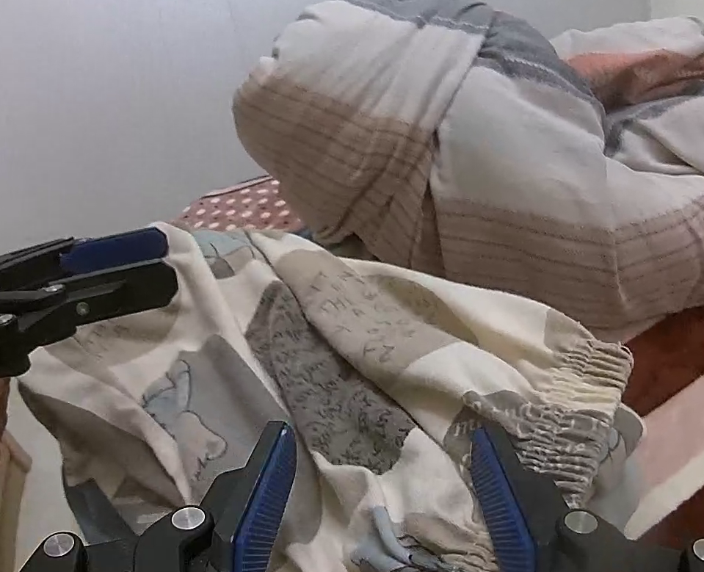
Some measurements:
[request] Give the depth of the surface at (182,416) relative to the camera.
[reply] 0.18 m.
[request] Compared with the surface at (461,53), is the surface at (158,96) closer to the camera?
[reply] No.
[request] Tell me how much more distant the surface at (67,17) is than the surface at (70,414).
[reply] 1.11 m.
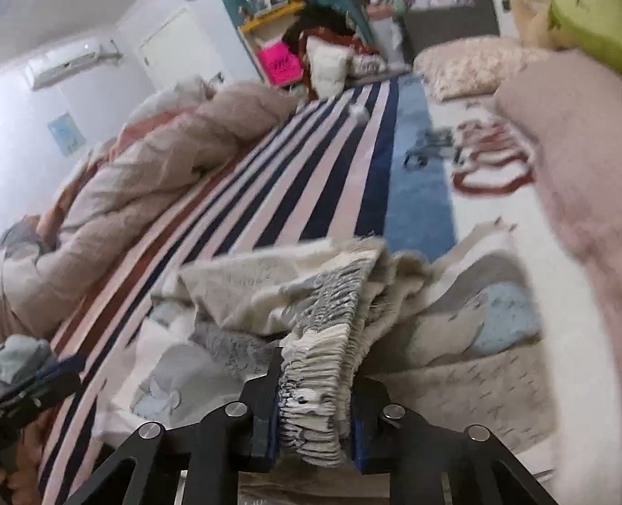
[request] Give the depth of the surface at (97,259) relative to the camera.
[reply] 0.52 m.
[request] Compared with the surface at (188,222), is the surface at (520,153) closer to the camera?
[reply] Yes.
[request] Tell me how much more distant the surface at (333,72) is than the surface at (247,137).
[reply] 0.66 m.
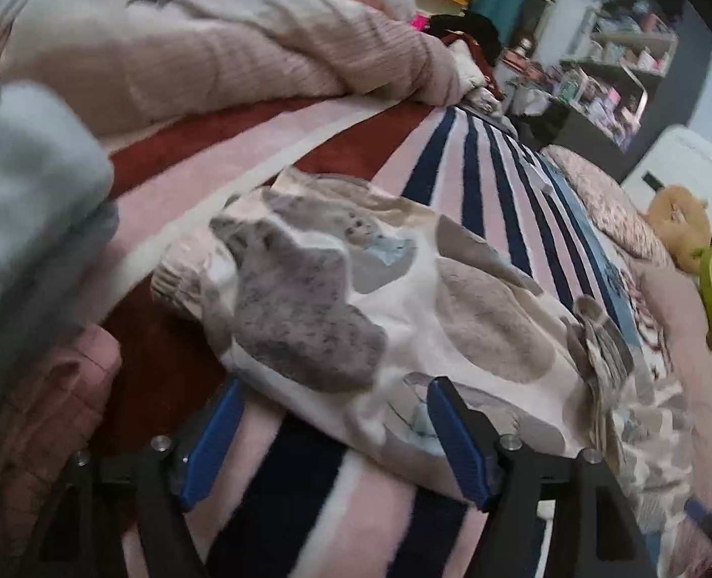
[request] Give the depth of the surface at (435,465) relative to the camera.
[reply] 0.12 m.
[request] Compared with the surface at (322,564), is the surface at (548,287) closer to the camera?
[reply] No.
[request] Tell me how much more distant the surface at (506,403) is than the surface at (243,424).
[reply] 0.04 m.
